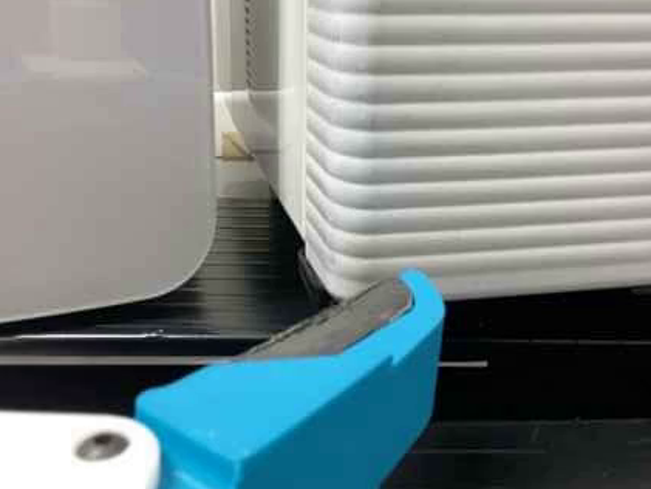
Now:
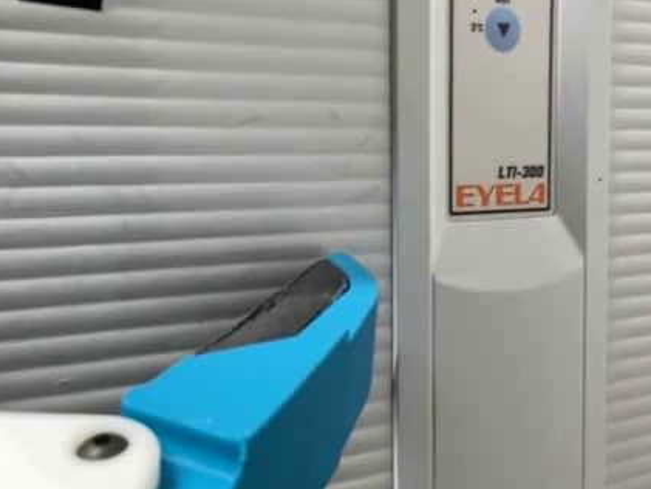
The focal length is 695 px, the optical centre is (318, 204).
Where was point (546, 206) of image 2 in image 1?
out of view
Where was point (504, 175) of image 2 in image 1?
out of view
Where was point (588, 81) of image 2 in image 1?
out of view
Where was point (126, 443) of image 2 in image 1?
on the gripper
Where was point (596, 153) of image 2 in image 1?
out of view
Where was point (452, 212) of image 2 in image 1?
out of view
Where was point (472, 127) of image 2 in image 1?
out of view
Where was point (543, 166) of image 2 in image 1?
out of view
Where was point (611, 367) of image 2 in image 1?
out of view
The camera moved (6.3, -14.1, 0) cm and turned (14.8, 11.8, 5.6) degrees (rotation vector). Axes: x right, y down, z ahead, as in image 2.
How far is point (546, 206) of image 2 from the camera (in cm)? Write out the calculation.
In image 1: out of view, so can't triangulate
Depth ≈ 16.5 cm
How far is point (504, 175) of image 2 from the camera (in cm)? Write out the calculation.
In image 1: out of view, so can't triangulate
Depth ≈ 16.1 cm
